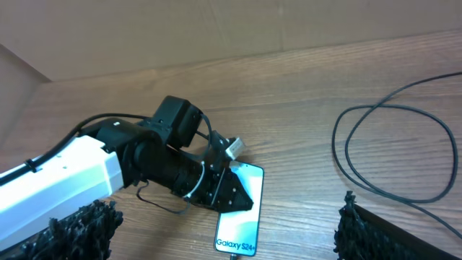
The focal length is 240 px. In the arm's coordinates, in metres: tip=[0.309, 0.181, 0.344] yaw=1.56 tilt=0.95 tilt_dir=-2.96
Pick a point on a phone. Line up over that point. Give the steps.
Phone: pixel (236, 235)
Spot straight below the gripper: (284, 245)
Error right in the image ≈ -0.079 m
Error up in the image ≈ 0.016 m
Image right, in the arm's axes = (cos(yaw), sin(yaw)) = (cos(1.56), sin(1.56)) = (0.011, 1.000)
Image up, in the arm's axes = (-sin(yaw), cos(yaw)) = (-1.000, 0.011)
Move = error right * image right + error up * image up = -0.079 * (0.011, 1.000) + 0.016 * (-1.000, 0.011) = (-0.017, -0.079) m
New position = tip + move = (0.309, 0.181) + (-0.017, -0.079) = (0.292, 0.102) m
Length of the move = sqrt((-0.017)^2 + (-0.079)^2) = 0.081 m
Already lined up (within 0.02 m)? 0.081 >= 0.02, so no
